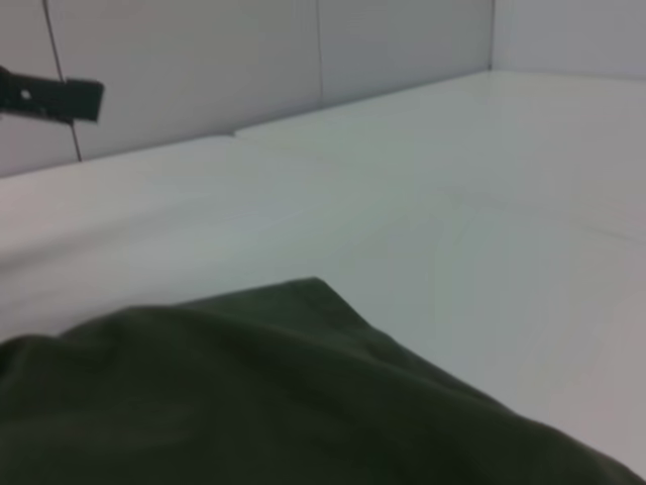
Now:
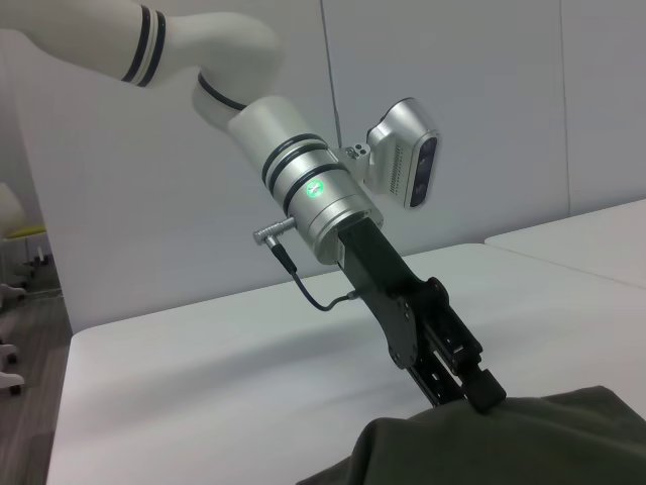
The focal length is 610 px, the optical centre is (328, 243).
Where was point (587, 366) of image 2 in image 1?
[315, 254]
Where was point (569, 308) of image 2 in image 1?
[307, 196]
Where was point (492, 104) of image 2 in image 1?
out of view
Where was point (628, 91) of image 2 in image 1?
out of view
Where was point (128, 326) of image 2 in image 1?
out of view
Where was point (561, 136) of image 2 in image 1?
[311, 19]
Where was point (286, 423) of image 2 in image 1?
out of view
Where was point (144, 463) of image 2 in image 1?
out of view
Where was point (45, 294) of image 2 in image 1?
out of view
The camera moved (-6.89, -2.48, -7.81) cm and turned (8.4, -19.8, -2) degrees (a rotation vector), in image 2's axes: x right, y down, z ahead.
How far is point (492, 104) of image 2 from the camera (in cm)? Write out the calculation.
Match in image 1: out of view, so can't triangulate
Depth ~ 94.3 cm
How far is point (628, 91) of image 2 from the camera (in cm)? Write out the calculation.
Match in image 1: out of view, so can't triangulate
Depth ~ 102.6 cm
